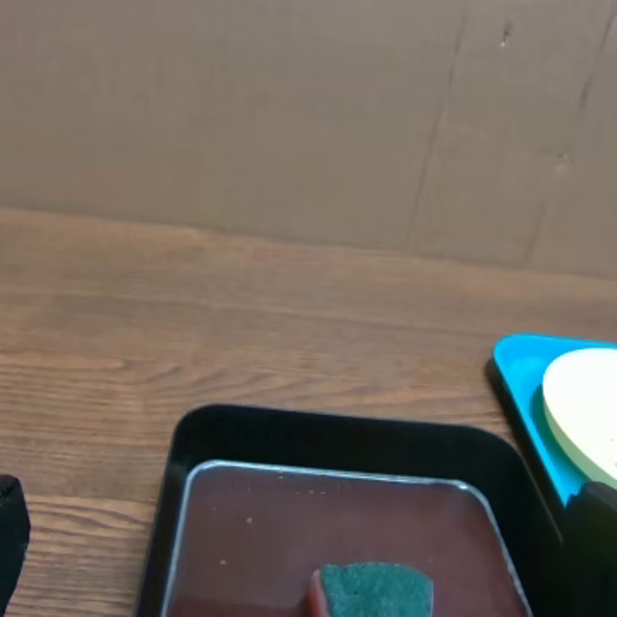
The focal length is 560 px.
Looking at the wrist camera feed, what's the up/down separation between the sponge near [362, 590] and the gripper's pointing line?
Down by 5 in.

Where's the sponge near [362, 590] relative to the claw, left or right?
Right.

